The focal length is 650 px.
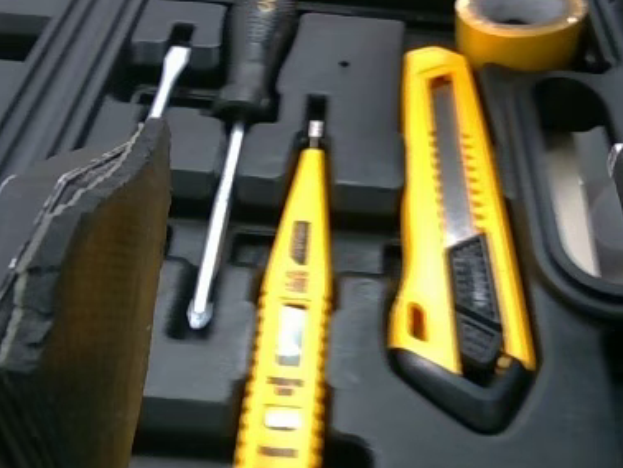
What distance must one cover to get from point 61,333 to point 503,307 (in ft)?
0.394

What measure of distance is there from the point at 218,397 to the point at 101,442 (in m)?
0.075

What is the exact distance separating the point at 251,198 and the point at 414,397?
76mm

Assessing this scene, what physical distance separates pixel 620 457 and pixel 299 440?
0.068 m

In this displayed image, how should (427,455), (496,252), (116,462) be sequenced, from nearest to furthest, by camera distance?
(116,462)
(427,455)
(496,252)

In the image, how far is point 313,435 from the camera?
0.456 ft

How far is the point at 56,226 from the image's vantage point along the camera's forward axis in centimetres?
6.5

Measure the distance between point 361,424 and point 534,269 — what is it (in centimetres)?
6.2

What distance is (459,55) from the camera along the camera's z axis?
0.237 m

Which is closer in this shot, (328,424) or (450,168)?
(328,424)

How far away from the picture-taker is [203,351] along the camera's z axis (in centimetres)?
15.4

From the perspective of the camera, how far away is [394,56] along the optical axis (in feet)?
0.757

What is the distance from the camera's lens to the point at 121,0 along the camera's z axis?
0.776 feet

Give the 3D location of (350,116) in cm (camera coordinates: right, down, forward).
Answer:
(1.3, -3.9, 21.0)

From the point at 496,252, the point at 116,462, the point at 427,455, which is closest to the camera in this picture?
the point at 116,462

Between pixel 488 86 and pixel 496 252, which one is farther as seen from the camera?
pixel 488 86

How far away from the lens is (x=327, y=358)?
6.02 inches

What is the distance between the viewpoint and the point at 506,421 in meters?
0.144

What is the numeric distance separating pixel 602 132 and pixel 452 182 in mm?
68

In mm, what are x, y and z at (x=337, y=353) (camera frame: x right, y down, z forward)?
(6, 28, 153)

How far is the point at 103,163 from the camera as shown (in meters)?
0.079

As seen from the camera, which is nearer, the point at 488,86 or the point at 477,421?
the point at 477,421

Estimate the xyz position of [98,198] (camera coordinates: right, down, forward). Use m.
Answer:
(-0.022, -0.004, 0.070)
